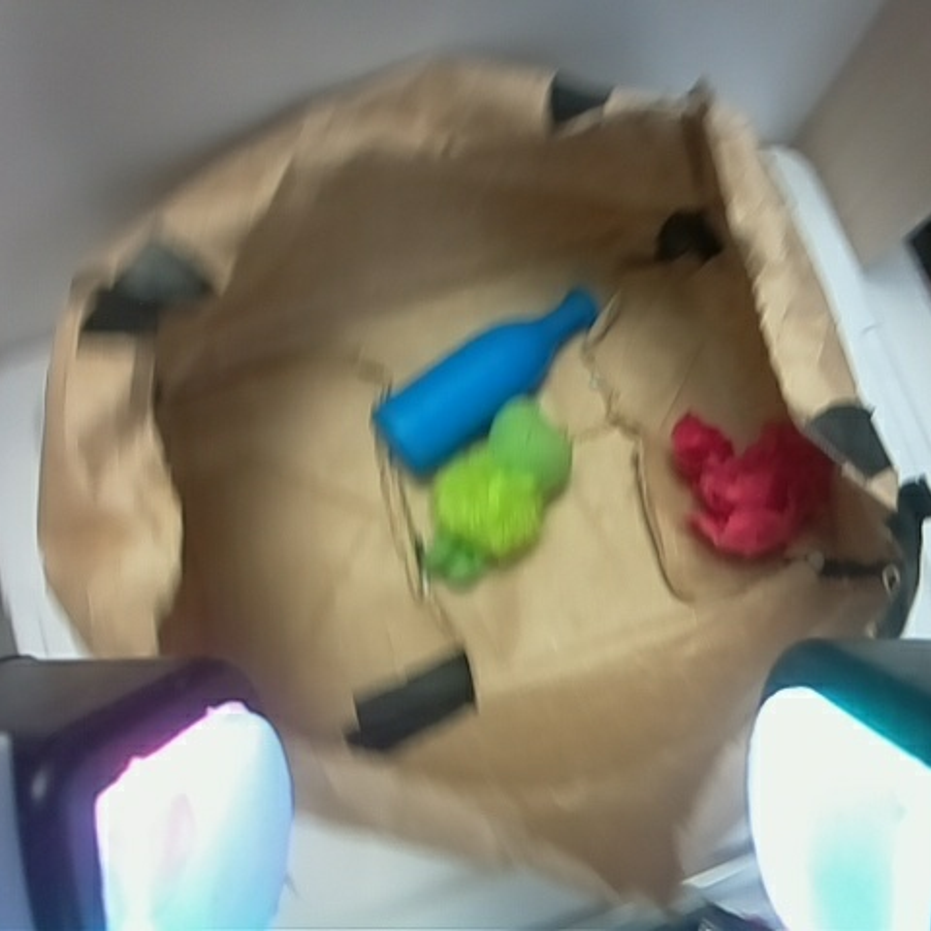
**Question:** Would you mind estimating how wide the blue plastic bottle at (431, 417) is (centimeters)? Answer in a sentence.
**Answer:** Edge to edge, the blue plastic bottle at (431, 417) spans 2.9 cm.

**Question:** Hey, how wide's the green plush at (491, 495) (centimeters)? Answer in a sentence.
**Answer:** The estimated width of the green plush at (491, 495) is 4.6 cm.

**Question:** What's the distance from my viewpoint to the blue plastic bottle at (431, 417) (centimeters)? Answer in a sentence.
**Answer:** The z-distance from the camera to the blue plastic bottle at (431, 417) is 25.9 cm.

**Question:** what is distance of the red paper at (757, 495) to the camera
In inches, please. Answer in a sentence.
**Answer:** From the viewpoint of this photo, the red paper at (757, 495) is 9.6 in away.

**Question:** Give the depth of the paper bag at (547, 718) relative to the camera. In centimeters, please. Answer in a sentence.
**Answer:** In camera coordinates, the paper bag at (547, 718) has a depth of 25.6 cm.

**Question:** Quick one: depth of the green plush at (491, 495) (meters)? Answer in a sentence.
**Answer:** From where the picture was taken, the green plush at (491, 495) is about 0.251 m away.

